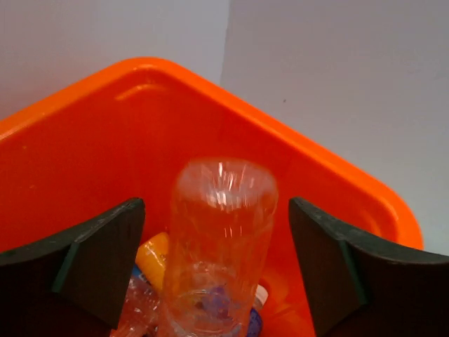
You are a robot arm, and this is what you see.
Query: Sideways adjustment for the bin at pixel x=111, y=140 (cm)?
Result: left by 10.7
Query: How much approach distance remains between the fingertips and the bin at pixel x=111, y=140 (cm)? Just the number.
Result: 11.4
